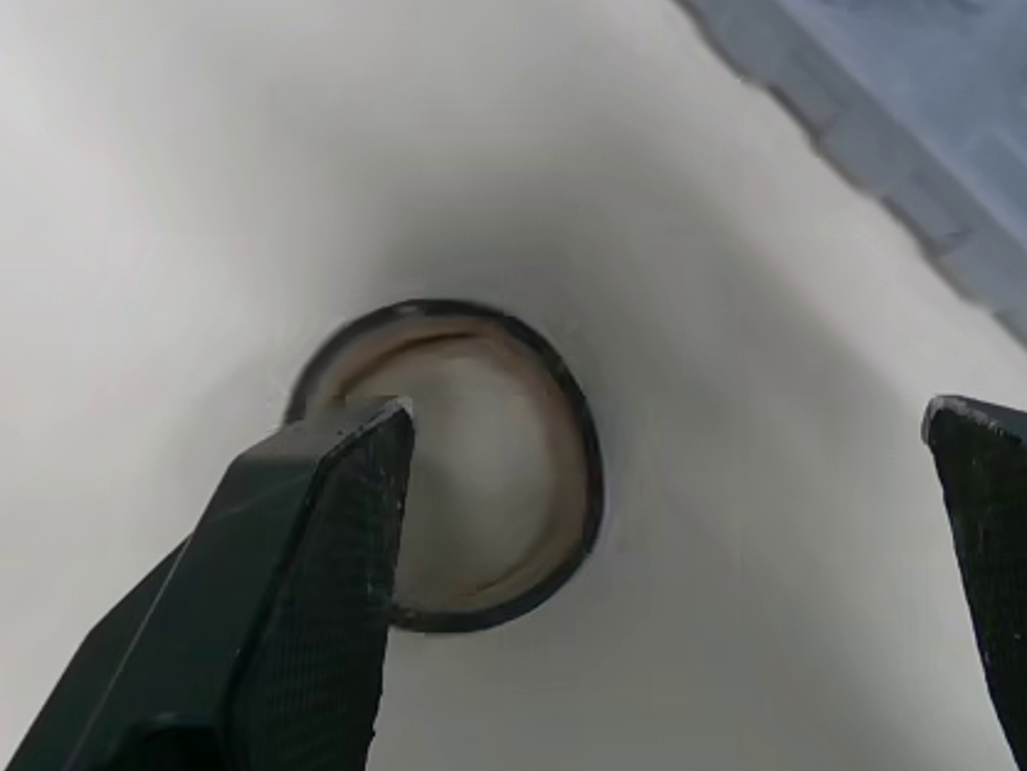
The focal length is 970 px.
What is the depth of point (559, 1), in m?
0.154
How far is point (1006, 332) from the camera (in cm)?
15.2
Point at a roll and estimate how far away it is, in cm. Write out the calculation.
Location: (457, 497)
Edges: (384, 308), (538, 603)
Span in the image = sqrt((538 - 384)^2 + (603 - 308)^2) = 333 px
Physical span ≈ 4.5 cm
Distance = focal length * physical span / span in the image = 970 * 4.5 / 333 = 13.1 cm
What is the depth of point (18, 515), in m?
0.118
